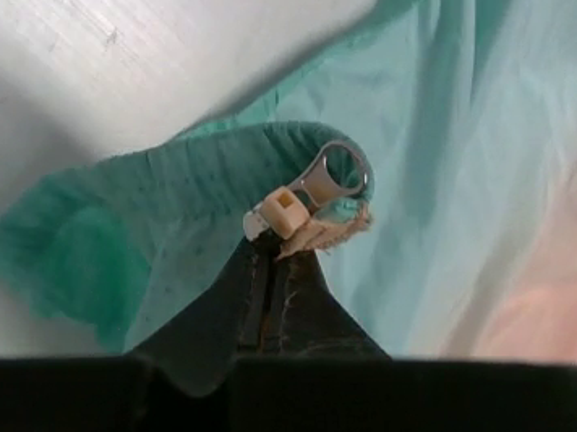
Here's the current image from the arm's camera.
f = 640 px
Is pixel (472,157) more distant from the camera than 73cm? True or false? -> false
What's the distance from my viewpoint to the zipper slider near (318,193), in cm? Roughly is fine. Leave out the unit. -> 14
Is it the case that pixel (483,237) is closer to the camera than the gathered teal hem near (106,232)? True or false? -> false
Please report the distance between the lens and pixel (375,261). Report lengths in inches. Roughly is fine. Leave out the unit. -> 15
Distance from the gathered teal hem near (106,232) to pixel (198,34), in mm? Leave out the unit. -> 100
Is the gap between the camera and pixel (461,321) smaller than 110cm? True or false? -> true
